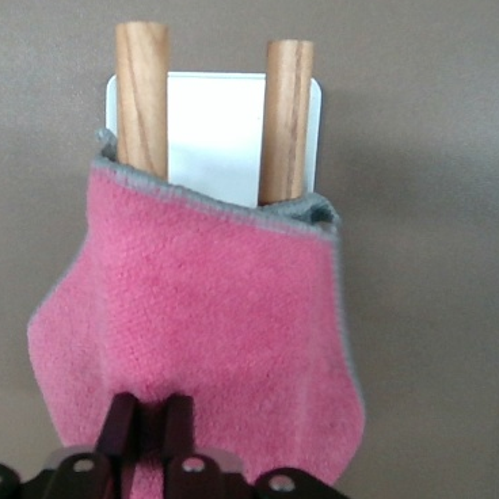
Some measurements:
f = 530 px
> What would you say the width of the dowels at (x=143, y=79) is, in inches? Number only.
0.5
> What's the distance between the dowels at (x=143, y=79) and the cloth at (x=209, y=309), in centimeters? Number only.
6.8
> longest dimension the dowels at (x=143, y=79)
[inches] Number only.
1.5
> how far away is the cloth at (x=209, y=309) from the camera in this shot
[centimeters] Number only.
15.7
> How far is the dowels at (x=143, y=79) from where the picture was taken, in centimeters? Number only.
14.2
